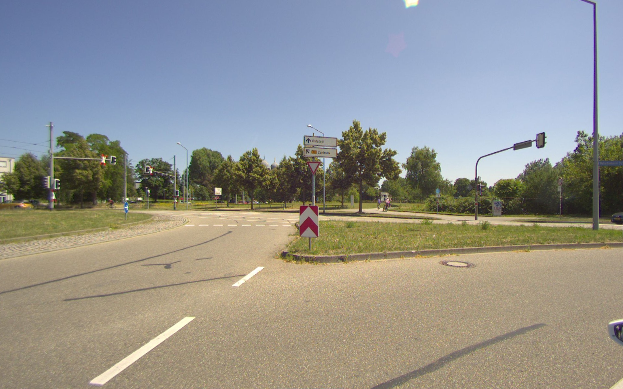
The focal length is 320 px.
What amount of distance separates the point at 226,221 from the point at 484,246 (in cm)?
1358

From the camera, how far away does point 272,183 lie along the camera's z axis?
49963 mm

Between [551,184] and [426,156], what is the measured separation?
1110 inches

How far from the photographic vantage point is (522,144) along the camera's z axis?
2289 centimetres

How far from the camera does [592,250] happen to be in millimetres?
9108

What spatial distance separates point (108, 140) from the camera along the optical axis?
62783 mm

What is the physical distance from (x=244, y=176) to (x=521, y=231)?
138ft

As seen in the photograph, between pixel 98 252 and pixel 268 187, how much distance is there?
138 ft

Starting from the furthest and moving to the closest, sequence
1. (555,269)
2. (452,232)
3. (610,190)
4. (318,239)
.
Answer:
(610,190) → (452,232) → (318,239) → (555,269)

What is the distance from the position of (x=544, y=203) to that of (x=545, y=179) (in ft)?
8.32

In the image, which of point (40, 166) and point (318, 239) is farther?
point (40, 166)

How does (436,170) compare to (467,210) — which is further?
(436,170)

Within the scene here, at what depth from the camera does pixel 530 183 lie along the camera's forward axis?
34.1 m

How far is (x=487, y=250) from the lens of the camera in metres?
8.92

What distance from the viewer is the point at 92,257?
750cm

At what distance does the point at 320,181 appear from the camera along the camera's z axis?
43498 millimetres

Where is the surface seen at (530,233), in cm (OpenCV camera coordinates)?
(752, 123, 1110)

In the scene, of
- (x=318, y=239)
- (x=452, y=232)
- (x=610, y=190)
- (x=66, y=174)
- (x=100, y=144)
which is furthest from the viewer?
(x=100, y=144)

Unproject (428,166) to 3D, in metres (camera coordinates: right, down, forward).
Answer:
(21.49, -5.45, 59.98)

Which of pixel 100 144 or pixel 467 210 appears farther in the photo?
pixel 100 144

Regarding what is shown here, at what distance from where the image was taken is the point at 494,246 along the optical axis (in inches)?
366

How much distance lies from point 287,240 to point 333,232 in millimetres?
2029

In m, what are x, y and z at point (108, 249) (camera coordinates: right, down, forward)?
(-5.38, 1.33, 8.37)
